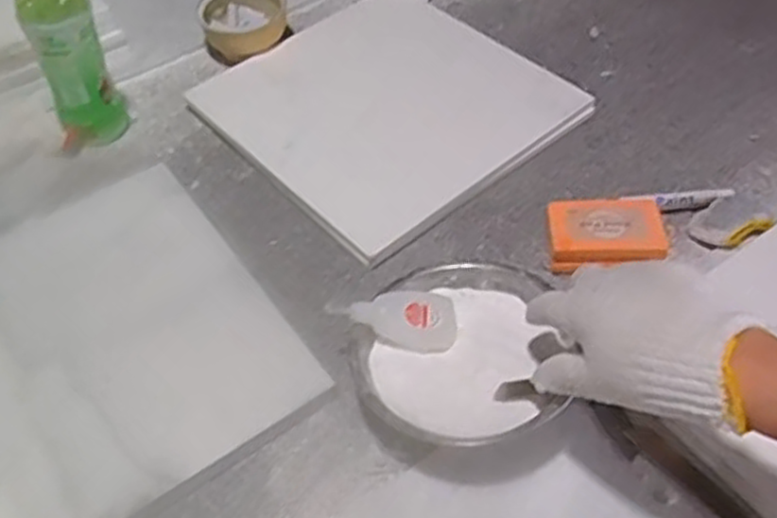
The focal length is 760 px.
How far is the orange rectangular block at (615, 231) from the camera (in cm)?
65.1
